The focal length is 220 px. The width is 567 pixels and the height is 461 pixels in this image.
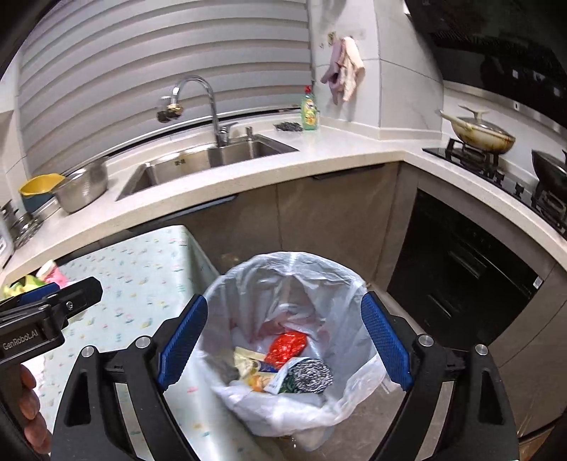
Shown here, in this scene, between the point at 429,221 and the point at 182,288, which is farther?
the point at 429,221

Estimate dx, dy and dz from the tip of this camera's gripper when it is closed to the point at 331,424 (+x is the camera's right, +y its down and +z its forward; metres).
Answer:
(0.043, 0.142, 0.022)

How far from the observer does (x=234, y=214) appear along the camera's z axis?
1.834 ft

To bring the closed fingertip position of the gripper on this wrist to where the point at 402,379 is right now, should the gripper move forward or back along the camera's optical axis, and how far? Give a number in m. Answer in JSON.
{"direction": "back", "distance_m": 0.070}

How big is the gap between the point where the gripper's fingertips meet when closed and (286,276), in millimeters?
220

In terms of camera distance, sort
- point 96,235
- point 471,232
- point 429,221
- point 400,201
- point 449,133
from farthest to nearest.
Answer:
point 449,133
point 400,201
point 429,221
point 471,232
point 96,235

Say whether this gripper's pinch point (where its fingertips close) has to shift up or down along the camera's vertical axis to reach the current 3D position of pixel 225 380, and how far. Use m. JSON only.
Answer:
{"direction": "down", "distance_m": 0.125}

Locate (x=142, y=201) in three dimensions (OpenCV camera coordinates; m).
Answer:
(-0.340, -0.088, 0.443)

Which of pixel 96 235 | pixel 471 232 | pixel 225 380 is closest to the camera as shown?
pixel 225 380

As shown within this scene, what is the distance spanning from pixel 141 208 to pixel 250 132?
622 millimetres

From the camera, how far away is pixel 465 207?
0.52 metres

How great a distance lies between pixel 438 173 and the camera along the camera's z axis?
56.7 centimetres

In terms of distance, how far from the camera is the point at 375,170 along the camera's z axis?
68.9 centimetres

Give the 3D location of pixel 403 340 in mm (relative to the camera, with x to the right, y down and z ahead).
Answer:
(47, 40, 71)

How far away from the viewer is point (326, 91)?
3.053ft

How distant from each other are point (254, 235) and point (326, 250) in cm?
29.7

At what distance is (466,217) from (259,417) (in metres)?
0.75

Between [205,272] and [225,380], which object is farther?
[205,272]

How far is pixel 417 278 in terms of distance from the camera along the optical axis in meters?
0.82

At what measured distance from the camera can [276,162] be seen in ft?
1.83

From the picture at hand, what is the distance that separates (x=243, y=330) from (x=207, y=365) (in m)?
0.20

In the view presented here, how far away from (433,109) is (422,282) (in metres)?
0.89

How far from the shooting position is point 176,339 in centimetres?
7.2

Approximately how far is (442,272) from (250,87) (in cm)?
118.9

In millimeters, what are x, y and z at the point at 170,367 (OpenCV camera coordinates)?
(-42, 47, 62)

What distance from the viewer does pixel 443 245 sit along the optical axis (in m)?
0.65

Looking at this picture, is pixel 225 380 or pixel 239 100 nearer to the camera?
pixel 225 380
